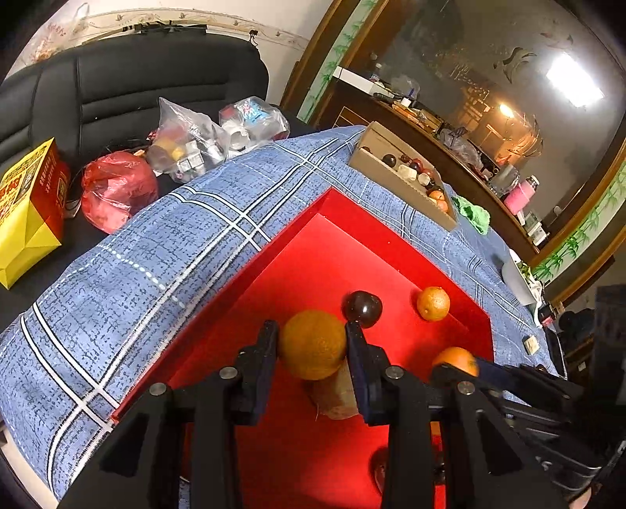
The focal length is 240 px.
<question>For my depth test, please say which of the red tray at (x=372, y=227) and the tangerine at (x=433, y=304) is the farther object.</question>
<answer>The red tray.</answer>
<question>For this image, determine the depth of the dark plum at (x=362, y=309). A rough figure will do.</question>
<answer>About 16cm.</answer>
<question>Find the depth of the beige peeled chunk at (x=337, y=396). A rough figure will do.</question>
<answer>About 11cm.</answer>
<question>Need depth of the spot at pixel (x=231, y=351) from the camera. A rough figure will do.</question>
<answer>About 12cm.</answer>
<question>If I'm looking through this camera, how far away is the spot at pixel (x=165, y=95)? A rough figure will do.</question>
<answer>About 59cm.</answer>
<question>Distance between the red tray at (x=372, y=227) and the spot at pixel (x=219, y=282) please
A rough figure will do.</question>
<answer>About 15cm.</answer>
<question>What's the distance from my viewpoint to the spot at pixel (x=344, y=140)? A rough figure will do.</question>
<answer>About 39cm.</answer>
